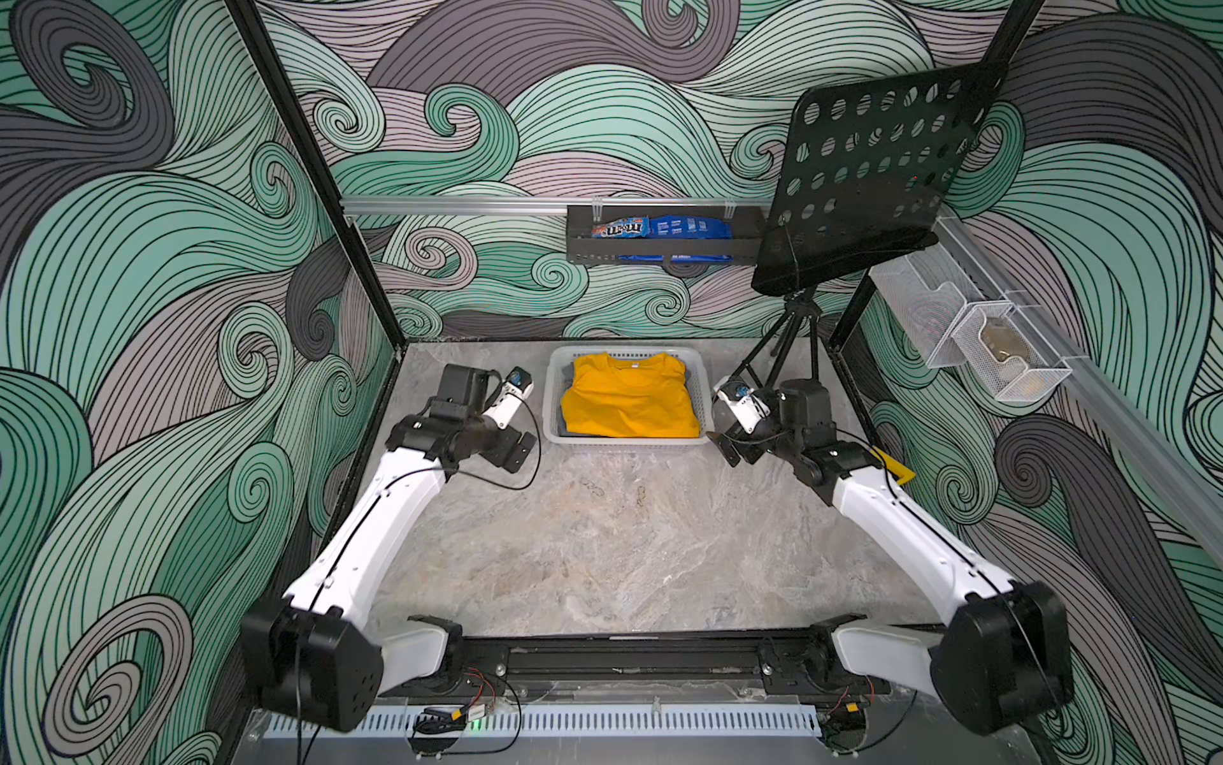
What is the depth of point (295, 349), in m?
0.857
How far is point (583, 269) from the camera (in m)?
1.122
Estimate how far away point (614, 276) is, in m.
1.139
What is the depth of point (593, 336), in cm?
127.0
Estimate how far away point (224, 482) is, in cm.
69.6
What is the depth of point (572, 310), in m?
1.213
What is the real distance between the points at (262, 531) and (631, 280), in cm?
89.6
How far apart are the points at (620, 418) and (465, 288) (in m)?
0.518
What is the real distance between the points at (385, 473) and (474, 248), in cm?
70.5
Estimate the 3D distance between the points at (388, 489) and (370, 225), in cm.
76.5
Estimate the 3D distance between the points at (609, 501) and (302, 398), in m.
0.627
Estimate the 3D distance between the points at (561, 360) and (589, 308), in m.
0.212
